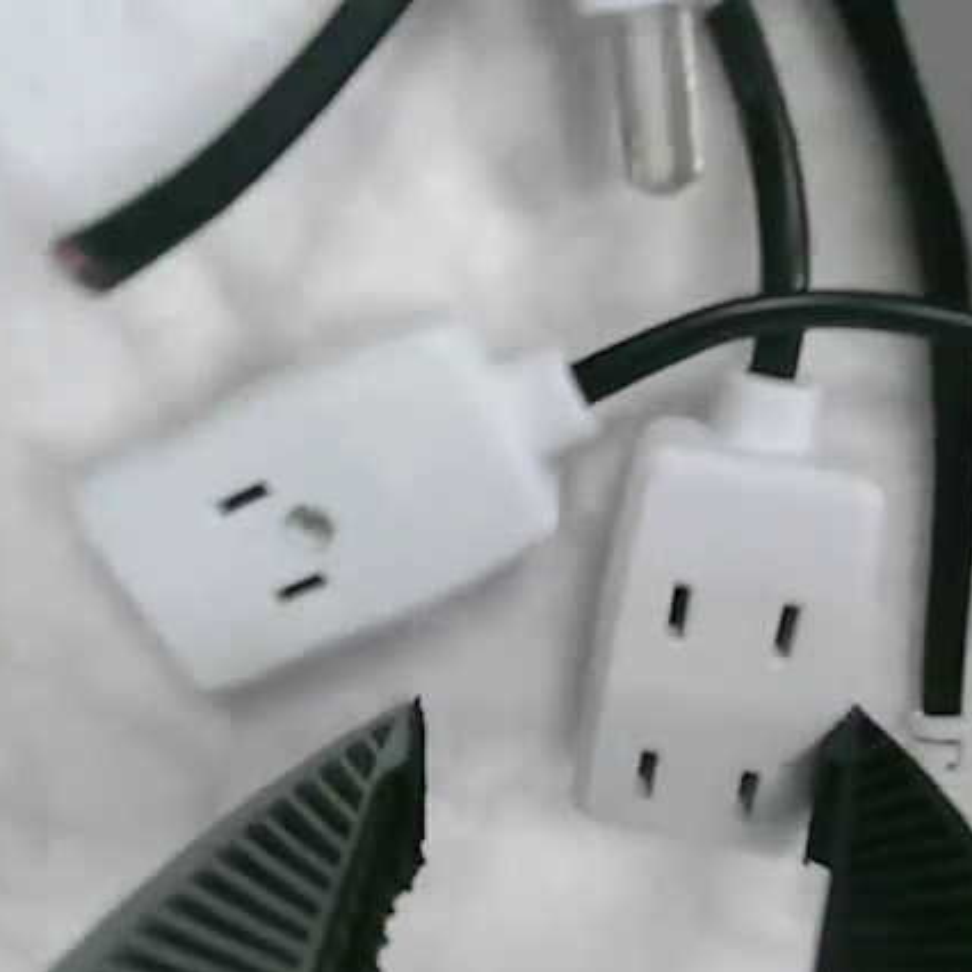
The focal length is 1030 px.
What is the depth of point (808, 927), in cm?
16.1
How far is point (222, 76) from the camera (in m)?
0.120
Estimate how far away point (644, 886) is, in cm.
15.9
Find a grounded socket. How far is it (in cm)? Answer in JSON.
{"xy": [316, 503], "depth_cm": 11.9}
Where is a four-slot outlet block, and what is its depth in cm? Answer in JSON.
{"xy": [724, 630], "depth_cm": 12.3}
